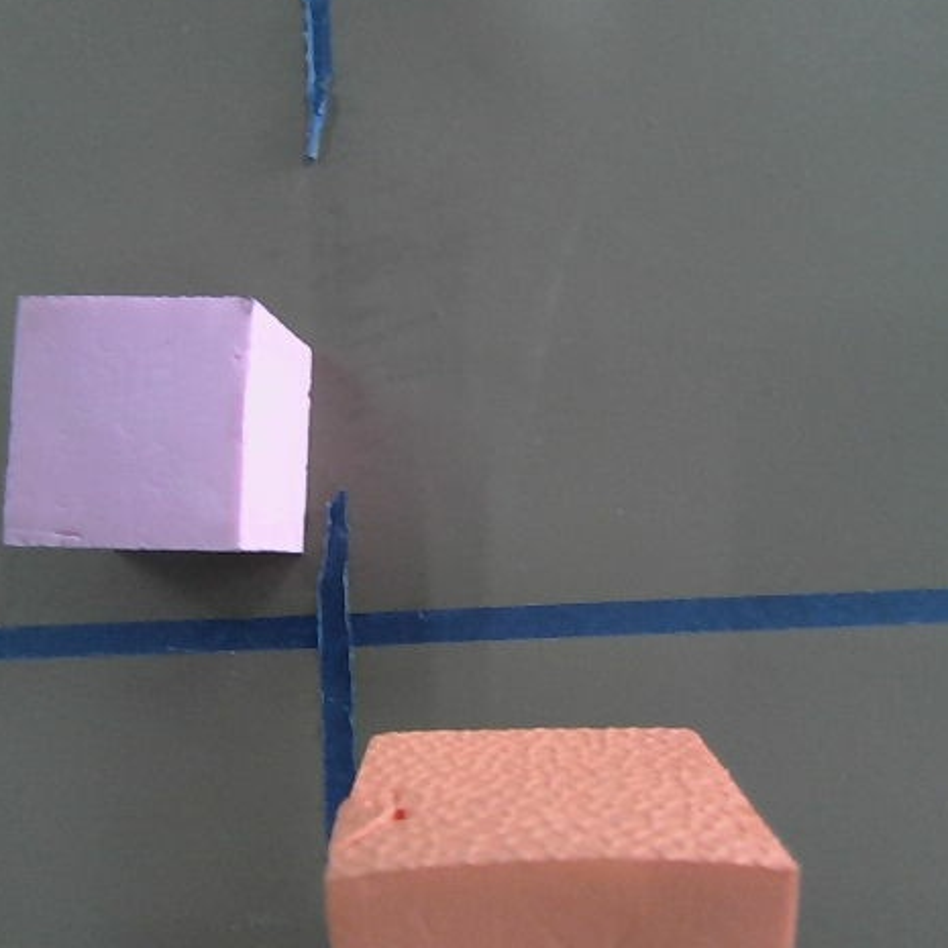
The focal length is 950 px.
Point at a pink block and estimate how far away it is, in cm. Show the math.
Position in the image: (160, 408)
Edges: (13, 418), (307, 427)
Span in pixels = √((307 − 13)² + (427 − 418)²) = 294 px
Actual span ≈ 7.9 cm
Depth = focal length × actual span / span in pixels = 950 × 7.9 / 294 = 25.5 cm
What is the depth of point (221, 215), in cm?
30.0
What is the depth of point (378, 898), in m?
0.121
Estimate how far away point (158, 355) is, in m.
0.234
